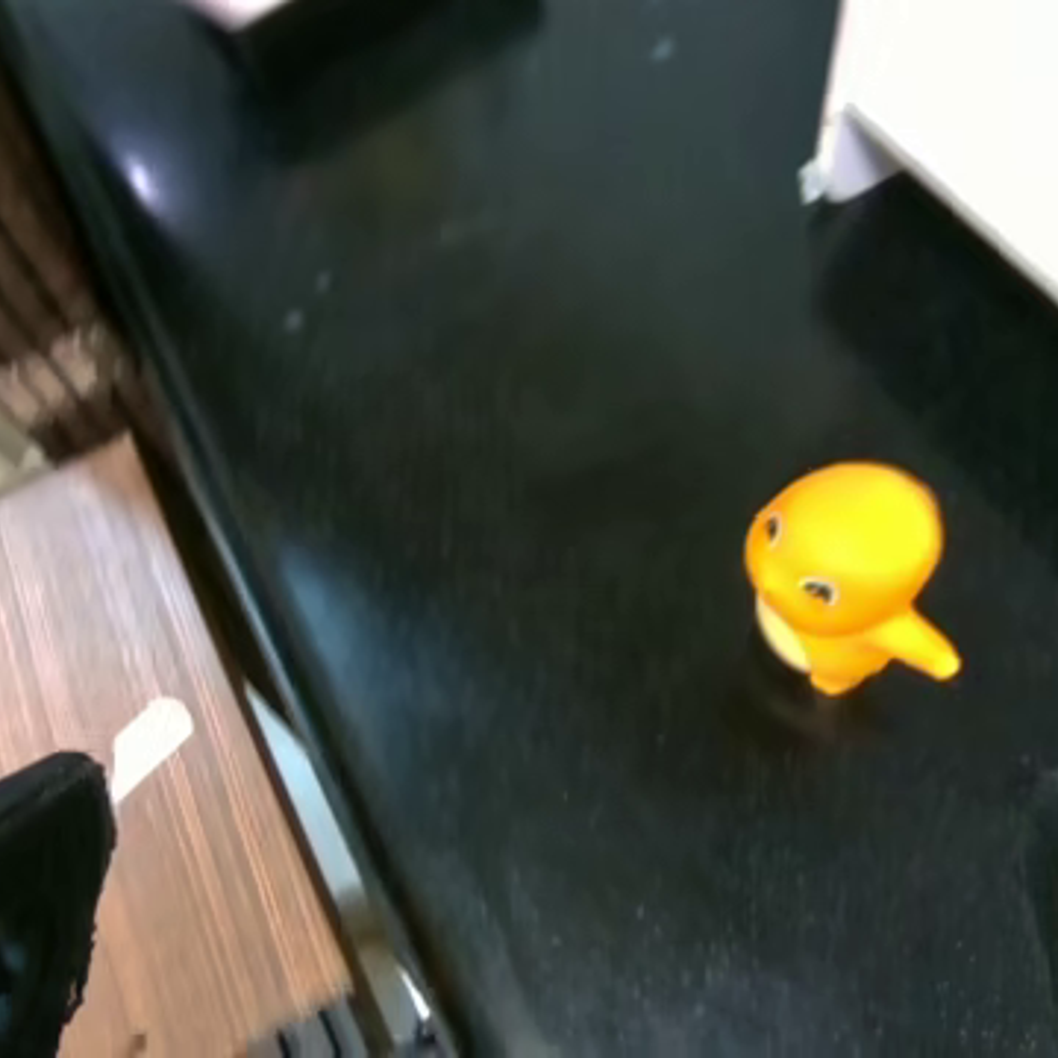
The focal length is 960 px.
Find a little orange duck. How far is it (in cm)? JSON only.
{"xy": [853, 574], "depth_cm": 31.0}
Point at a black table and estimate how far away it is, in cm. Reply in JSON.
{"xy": [559, 383], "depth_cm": 53.3}
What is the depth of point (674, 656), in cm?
45.3
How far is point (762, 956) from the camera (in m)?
0.391
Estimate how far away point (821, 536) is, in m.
0.310
